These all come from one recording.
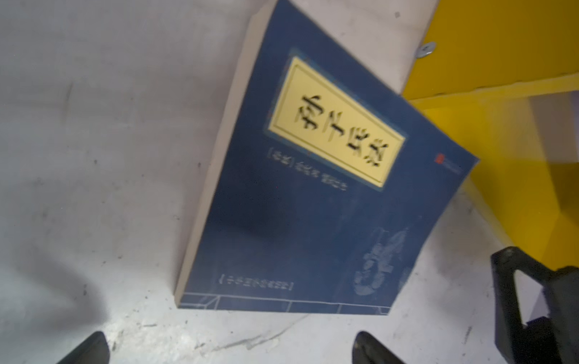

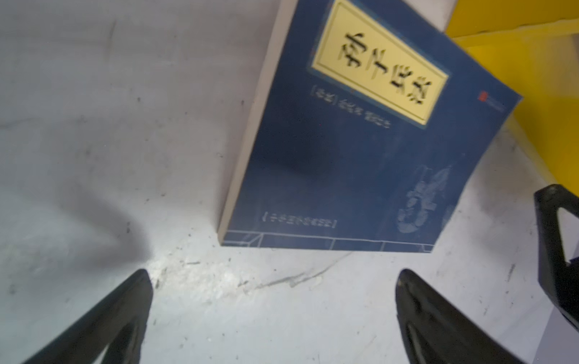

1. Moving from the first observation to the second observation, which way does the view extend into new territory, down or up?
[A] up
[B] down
B
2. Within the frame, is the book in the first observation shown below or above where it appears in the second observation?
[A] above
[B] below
B
